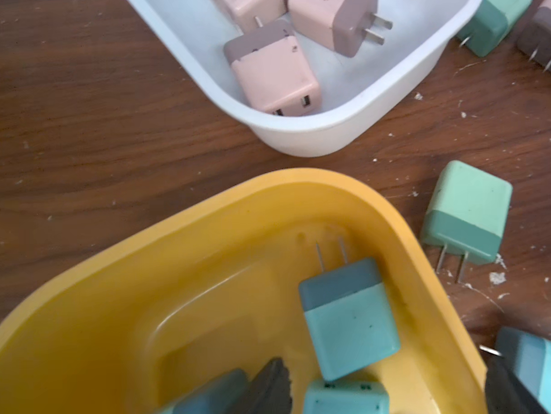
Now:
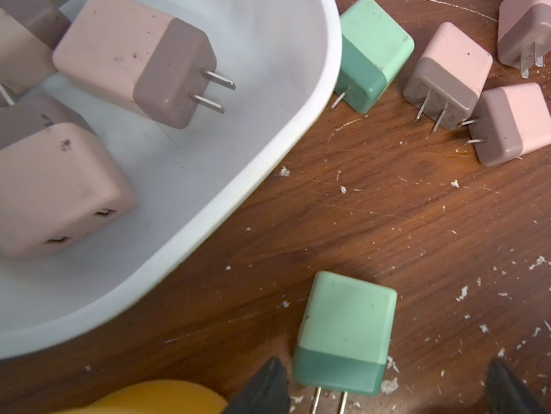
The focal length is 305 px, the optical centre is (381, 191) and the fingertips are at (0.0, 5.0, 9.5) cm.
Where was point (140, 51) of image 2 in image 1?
out of view
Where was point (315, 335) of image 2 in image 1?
[447, 202]
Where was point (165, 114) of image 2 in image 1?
[348, 39]
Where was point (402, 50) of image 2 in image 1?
[521, 1]
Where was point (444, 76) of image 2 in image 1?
out of view
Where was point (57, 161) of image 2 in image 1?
[289, 58]
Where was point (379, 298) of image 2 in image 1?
[498, 185]
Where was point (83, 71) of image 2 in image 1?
[304, 8]
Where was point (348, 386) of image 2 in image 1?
[470, 247]
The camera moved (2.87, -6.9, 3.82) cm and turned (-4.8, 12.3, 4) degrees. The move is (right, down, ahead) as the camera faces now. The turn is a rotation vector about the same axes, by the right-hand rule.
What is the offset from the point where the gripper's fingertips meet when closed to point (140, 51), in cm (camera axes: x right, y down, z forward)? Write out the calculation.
Same point in image 1: out of view, so can't triangulate
Depth by eye ≈ 12.9 cm
Right of the camera ≈ -10.2 cm
Down from the camera ≈ -5.6 cm
From the fingertips = (right, down, depth) - fingertips = (-10.2, -5.6, 12.9) - (0.0, 5.0, 9.5) = (-10.2, -10.6, 3.4) cm
Would closing now pinch that exact spot? no
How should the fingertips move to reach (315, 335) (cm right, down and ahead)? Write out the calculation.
Same point in image 1: (447, 202)
Lens distortion: small
Without the rotation = (447, 202) rotated by (4.8, -12.3, -4) degrees = (380, 174)
Parallax in y = 174 - 335 = -161 px
Pixels from centre = 174 - 191 = -17 px
Depth = (focal length · move down - pixels from centre · move ahead) / parallax = (305 · (-6.9) - (-17) · 3.82) / (-161) = (-2104.5 - (-64.94)) / (-161) = -2039.56 / (-161) = 12.7 cm
Right of the camera ≈ -2.7 cm
Down from the camera ≈ 5.6 cm
From the fingertips = (right, down, depth) - fingertips = (-2.7, 5.6, 12.7) - (0.0, 5.0, 9.5) = (-2.7, 0.6, 3.2) cm
Would closing now pinch that exact spot? no
